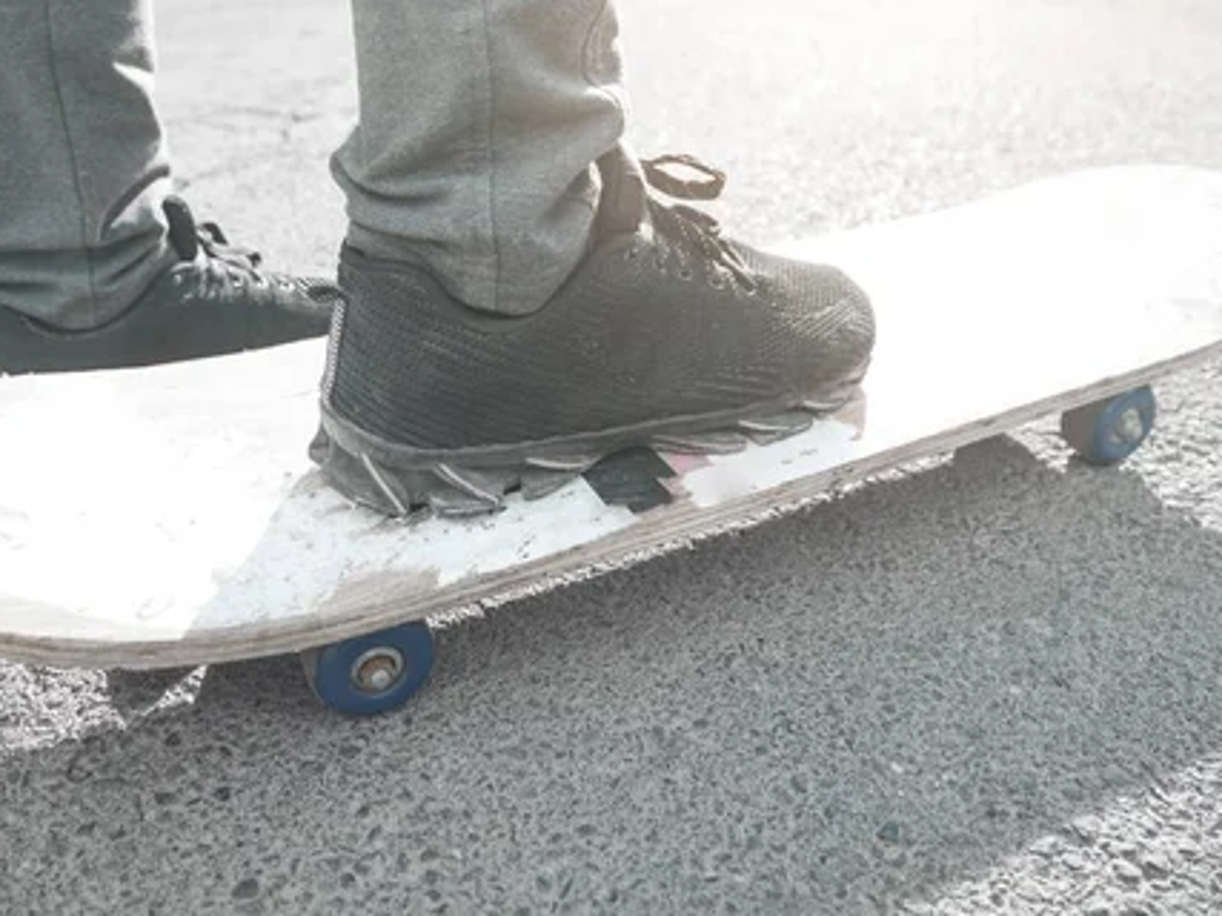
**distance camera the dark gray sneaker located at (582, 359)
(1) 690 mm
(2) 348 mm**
(1) 690 mm

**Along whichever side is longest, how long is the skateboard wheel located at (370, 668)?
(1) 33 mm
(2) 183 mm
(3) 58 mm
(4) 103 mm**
(3) 58 mm

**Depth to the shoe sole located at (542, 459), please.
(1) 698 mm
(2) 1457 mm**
(1) 698 mm

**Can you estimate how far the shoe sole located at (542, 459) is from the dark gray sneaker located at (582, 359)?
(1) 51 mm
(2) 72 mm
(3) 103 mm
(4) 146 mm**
(1) 51 mm

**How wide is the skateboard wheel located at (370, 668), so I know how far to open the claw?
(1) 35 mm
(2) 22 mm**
(1) 35 mm

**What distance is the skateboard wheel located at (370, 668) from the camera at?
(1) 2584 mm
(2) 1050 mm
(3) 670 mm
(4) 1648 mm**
(3) 670 mm

